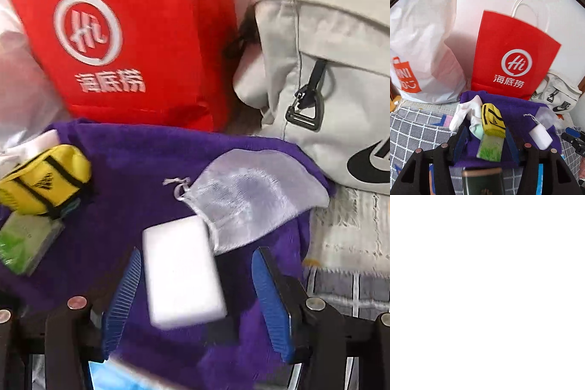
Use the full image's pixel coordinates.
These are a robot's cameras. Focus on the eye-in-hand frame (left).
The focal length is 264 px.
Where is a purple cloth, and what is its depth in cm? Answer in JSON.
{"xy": [127, 176], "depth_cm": 28.7}
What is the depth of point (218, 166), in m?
0.22
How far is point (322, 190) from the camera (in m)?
0.18
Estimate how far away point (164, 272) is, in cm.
18.3
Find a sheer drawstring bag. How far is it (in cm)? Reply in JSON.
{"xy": [251, 194], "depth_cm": 19.6}
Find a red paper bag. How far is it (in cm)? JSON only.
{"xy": [140, 23], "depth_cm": 19.3}
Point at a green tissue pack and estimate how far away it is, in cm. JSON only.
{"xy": [26, 243], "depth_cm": 22.1}
